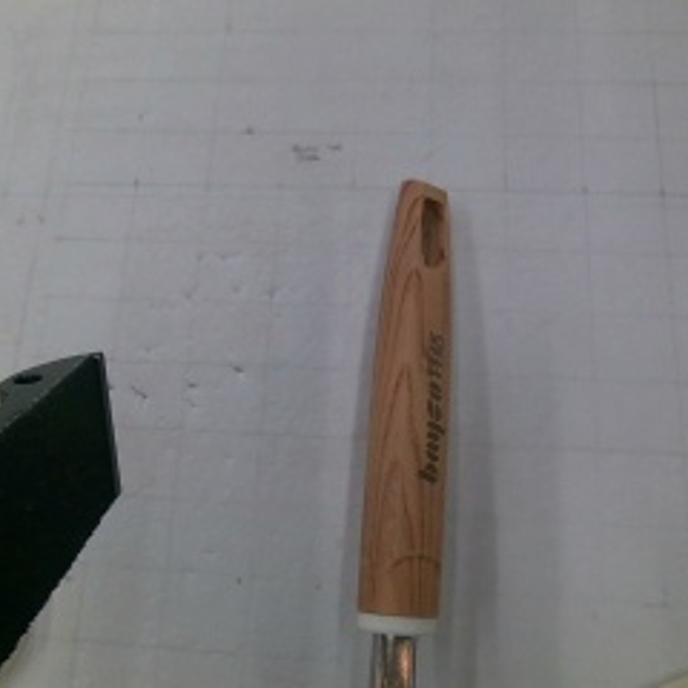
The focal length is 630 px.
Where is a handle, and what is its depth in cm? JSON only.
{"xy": [408, 417], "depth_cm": 15.7}
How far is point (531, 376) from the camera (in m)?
0.180
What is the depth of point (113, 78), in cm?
21.3
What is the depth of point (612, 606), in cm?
16.5
